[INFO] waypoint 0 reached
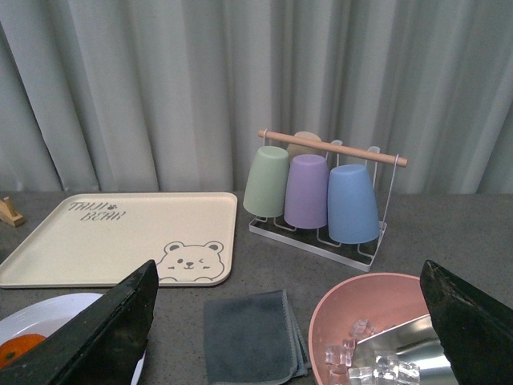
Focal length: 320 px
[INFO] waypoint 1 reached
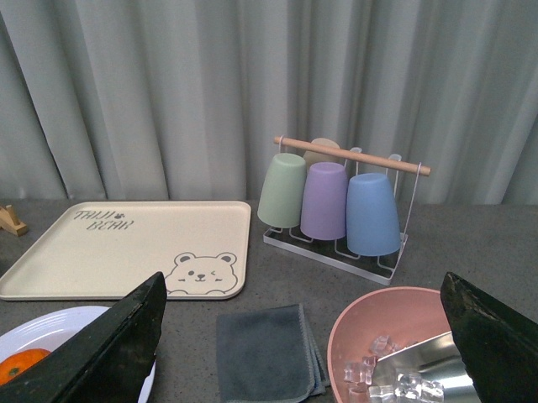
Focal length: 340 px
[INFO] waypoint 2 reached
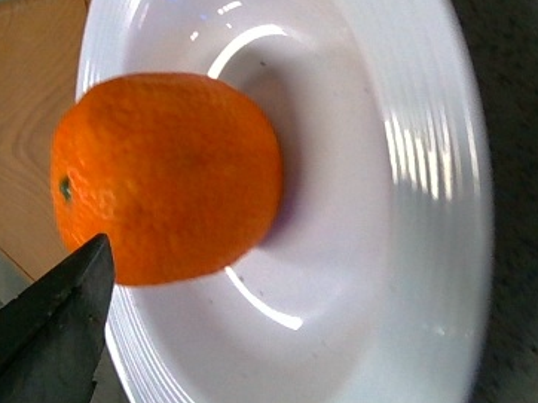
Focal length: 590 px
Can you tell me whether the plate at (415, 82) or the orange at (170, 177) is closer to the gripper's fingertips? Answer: the plate
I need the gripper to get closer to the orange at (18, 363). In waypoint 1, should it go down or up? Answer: down
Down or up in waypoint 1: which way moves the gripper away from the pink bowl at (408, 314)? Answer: up
